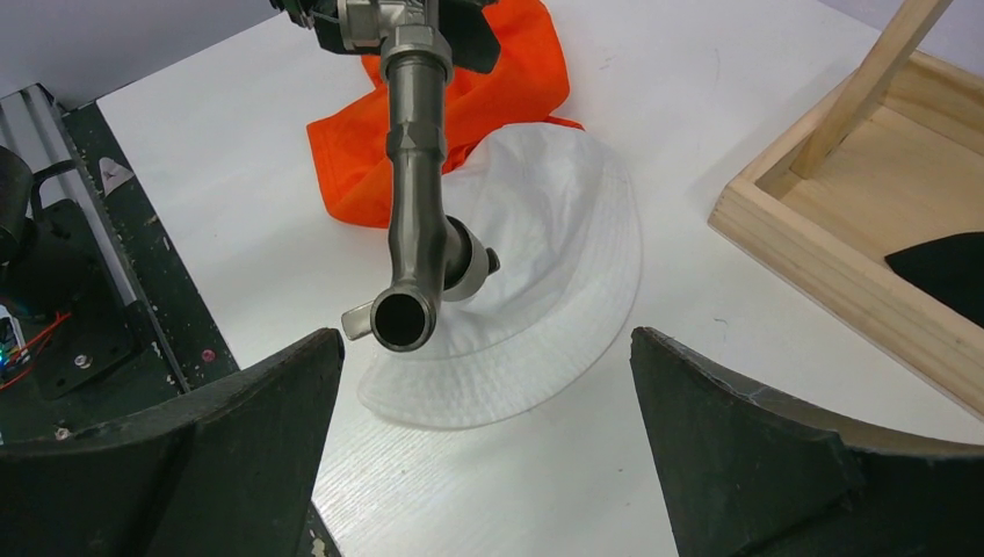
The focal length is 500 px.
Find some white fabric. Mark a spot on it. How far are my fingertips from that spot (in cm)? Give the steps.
Where the fingertips would meet: pixel (484, 336), depth ~ 15.0 cm
White fabric: pixel (537, 192), depth ~ 35.7 cm
Ahead = object depth - fingertip depth = 35.7 - 15.0 = 20.7 cm
Right of the fingertips ~ 3.6 cm
Down from the fingertips ~ -7.9 cm
Straight-line distance = sqrt(ahead**2 + right**2 + down**2) = sqrt(20.7**2 + 3.6**2 + (-7.9)**2) = 22.4 cm
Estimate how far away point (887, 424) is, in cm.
33.1
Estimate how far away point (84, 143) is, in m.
0.535
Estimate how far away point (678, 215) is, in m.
0.424
